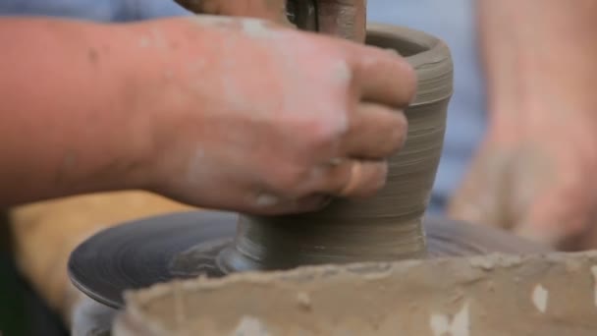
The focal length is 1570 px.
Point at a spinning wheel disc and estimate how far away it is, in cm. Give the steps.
Location: (214, 235)
Edge pixels: (69, 262), (540, 247)
Apparent size = √((540 − 69)² + (262 − 247)²) = 471 px
Physical size ≈ 24.5 cm
Distance = focal length × physical size / apparent size = 1570 × 24.5 / 471 = 81.7 cm
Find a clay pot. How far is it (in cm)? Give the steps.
Location: (380, 211)
Edge pixels: (286, 268), (451, 60)
Apparent size = √((451 − 286)² + (268 − 60)²) = 265 px
Physical size ≈ 12.7 cm
Distance = focal length × physical size / apparent size = 1570 × 12.7 / 265 = 75.2 cm
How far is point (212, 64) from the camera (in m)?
0.641
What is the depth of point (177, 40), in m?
0.640
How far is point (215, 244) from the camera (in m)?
0.826
